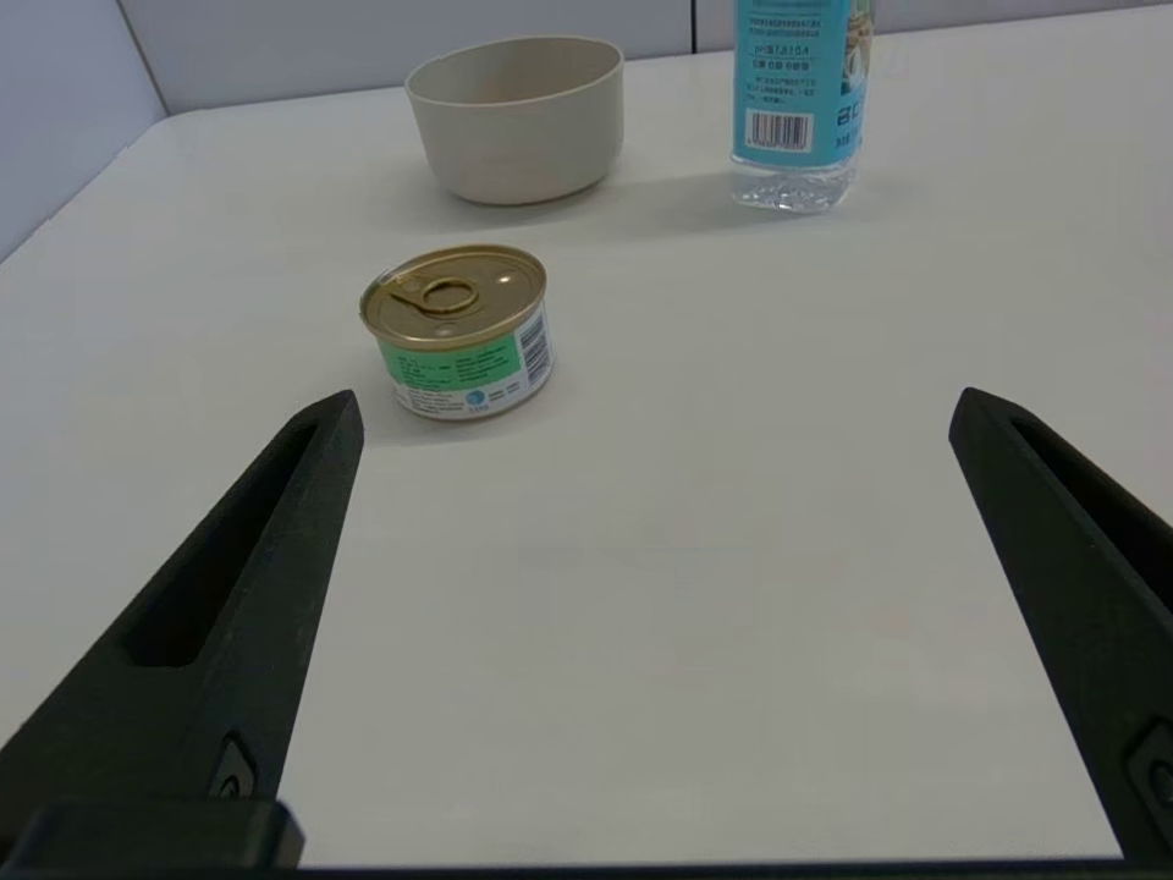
How far away from the viewer does the beige bowl at [544, 124] sit?
=> 37.3 centimeters
Looking at this photo, is the bottle at [805, 38] or the can at [452, 307] farther from where the picture was taken?
=> The bottle
3 centimeters wide hole, the can at [452, 307] pass or not
Write 1 for yes and 0 for no.
=> 0
I'd like to know the distance between the can at [452, 307] and the beige bowl at [544, 124].
=> 13.9 centimeters
